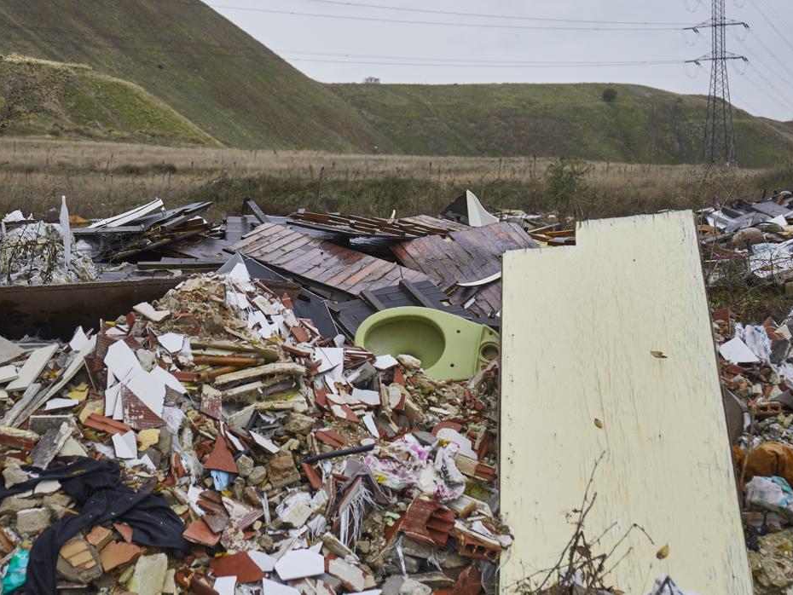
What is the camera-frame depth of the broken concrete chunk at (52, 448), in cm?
341.8
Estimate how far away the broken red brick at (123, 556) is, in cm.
293.2
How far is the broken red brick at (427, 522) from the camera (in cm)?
331.8
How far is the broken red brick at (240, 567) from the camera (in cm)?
308.2
